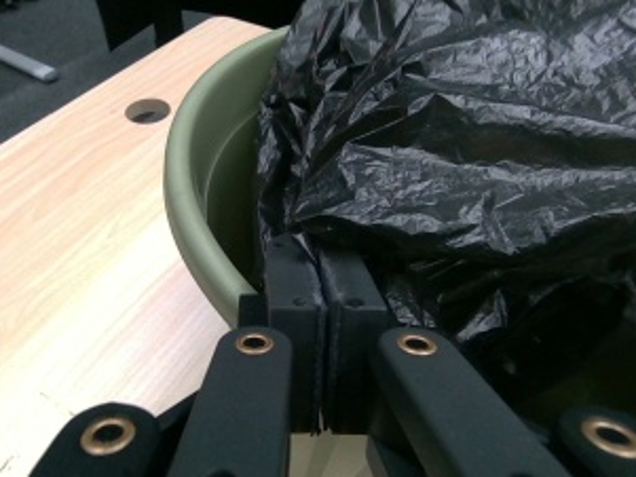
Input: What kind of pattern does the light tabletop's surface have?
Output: Woodgrain
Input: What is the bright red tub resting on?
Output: The tub is green, on a wooden table.
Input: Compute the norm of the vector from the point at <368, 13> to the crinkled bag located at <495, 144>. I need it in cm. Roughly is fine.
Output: They're about 7 centimeters apart.
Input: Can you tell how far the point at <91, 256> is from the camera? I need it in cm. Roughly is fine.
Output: 36 centimeters, roughly.
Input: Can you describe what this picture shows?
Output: A black gripper is closed at a shiny black plastic bag in a round green container on a light wooden table.
